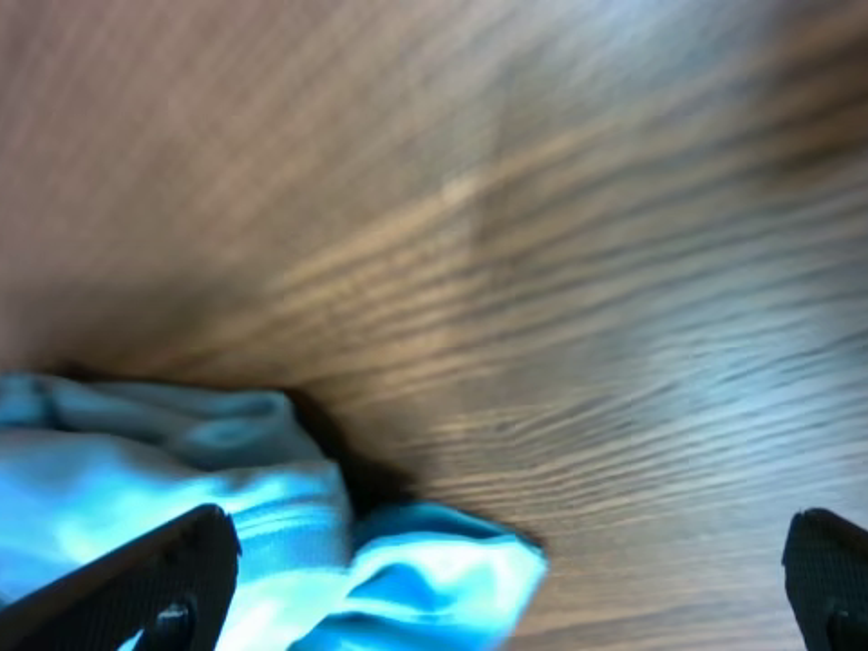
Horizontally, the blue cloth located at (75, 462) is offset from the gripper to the left.
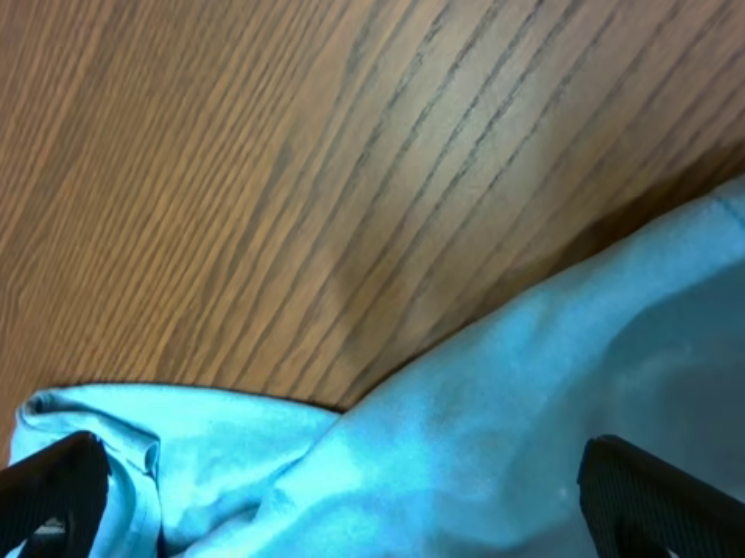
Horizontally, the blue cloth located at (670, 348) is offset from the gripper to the right.
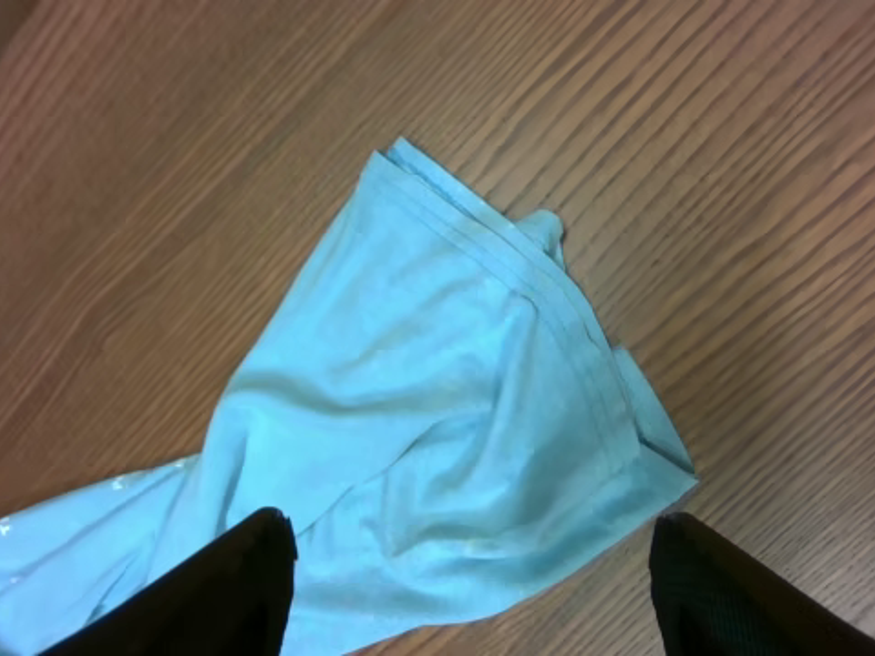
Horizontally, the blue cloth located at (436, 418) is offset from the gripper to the left.
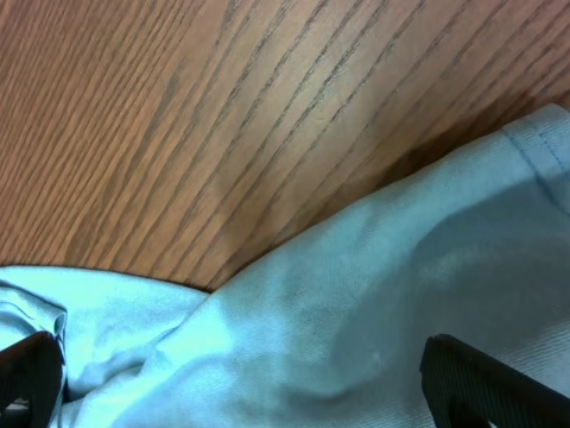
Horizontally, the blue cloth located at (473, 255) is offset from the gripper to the right.
